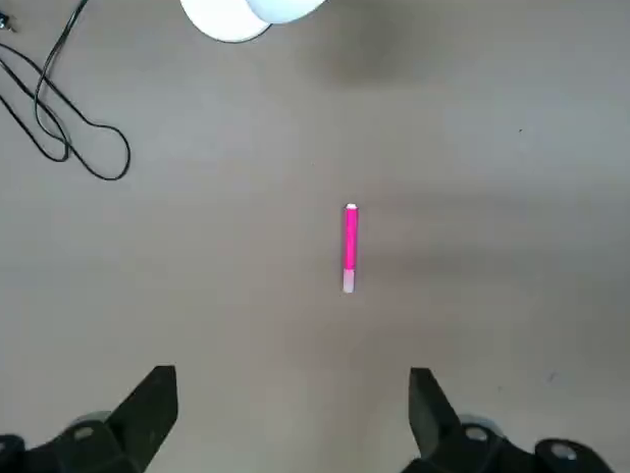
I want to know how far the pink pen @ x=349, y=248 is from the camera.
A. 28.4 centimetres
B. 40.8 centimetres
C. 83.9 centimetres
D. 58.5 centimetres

D

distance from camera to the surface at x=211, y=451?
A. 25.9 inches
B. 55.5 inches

A

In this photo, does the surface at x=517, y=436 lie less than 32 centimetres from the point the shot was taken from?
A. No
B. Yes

A

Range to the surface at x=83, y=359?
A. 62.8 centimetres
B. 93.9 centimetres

A

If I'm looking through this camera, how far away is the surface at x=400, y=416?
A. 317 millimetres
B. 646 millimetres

B

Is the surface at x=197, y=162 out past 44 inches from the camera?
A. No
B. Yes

A

